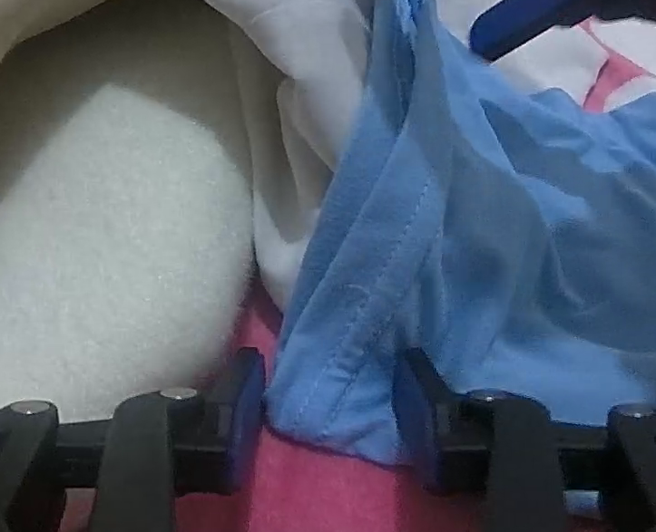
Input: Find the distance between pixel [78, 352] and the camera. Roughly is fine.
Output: about 141 mm
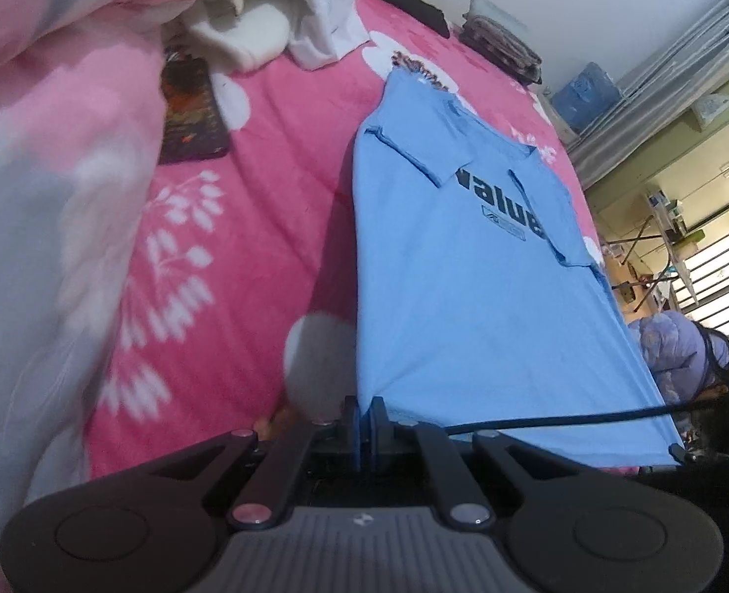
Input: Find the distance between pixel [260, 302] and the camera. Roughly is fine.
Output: about 260 mm
